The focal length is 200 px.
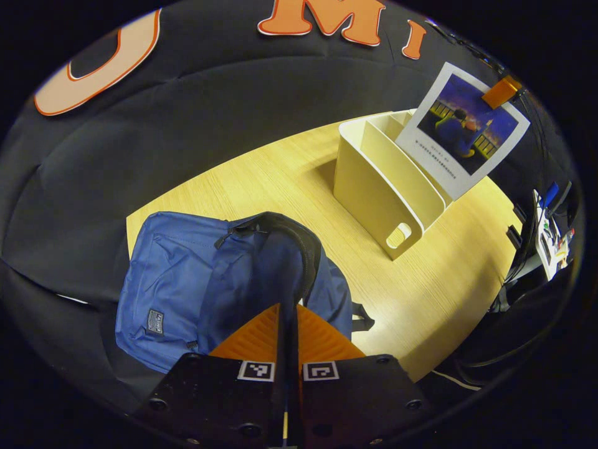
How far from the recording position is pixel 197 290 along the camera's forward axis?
295 mm

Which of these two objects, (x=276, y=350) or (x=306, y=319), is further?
(x=306, y=319)

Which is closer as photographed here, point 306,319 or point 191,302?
point 306,319

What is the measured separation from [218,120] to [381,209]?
414 mm

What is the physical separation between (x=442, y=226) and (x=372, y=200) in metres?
0.26

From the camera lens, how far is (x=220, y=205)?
1.493 ft

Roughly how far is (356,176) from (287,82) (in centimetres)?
31.4

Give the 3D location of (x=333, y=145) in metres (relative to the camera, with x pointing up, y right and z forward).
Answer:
(0.275, 0.111, 0.566)

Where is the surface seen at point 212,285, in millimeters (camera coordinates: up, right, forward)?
(-118, -147, 302)

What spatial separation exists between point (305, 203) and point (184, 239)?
0.28 meters

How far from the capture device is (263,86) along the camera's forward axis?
1.139 ft

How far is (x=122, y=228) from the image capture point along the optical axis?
0.43 meters

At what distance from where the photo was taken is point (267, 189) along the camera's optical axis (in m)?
0.48

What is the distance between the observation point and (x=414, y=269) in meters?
0.37

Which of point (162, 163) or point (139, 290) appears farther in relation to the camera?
point (162, 163)

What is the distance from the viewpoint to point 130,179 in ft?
1.16

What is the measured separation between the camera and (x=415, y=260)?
37.9cm
